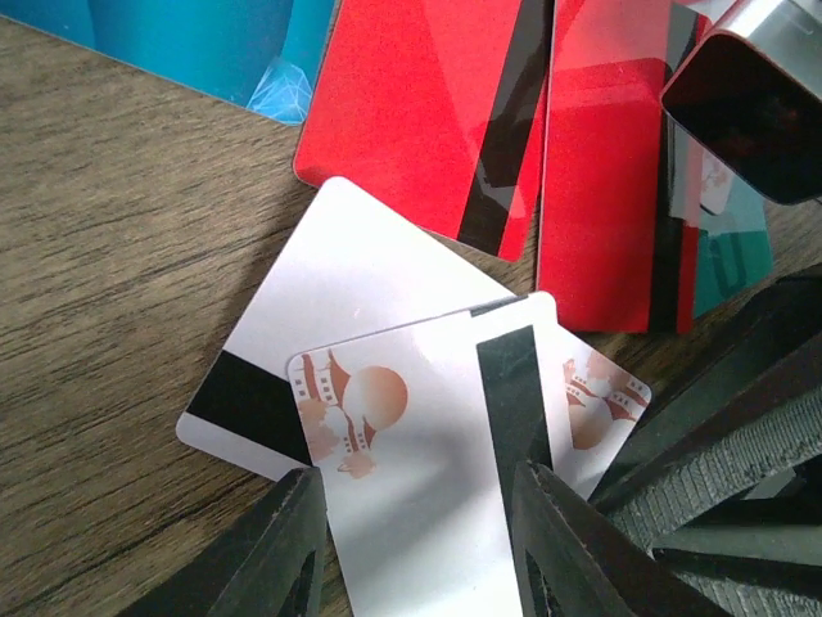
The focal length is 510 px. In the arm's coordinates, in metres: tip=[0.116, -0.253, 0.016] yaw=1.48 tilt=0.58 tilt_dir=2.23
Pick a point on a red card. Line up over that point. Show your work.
Red card: at (427, 115)
Going straight down, the gripper lands at: (406, 485)
Offset right in the picture ≈ 0.007 m
Offset up in the picture ≈ 0.075 m
Picture right, in the arm's axes = (cos(yaw), sin(yaw)) = (cos(1.48), sin(1.48)) = (0.091, 0.996)
Picture up, in the arm's axes = (-sin(yaw), cos(yaw)) = (-0.996, 0.091)
Move = offset right × picture right + offset up × picture up = 0.007 × (0.091, 0.996) + 0.075 × (-0.996, 0.091) = (-0.074, 0.014) m
Target = tip + move = (0.116, -0.253) + (-0.074, 0.014) = (0.042, -0.239) m
Distance to move = √((-0.074)² + 0.014²) = 0.075 m
Lined up to begin with (within 0.02 m)? 0.075 ≥ 0.02, so no
